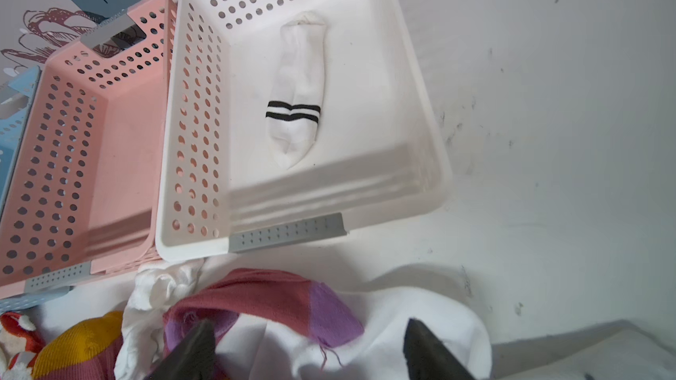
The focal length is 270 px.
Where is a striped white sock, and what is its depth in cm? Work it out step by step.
Position in the image: (293, 110)
Edges: (273, 86), (323, 95)
Span in pixels = √((323 - 273)² + (95 - 86)²) = 51 px
Real span ≈ 5.6 cm
Distance from the camera = focal length · real span / span in pixels = 270 · 5.6 / 51 = 29.6 cm
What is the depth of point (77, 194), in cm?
35.0
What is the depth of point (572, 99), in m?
0.213
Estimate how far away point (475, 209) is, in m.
0.212
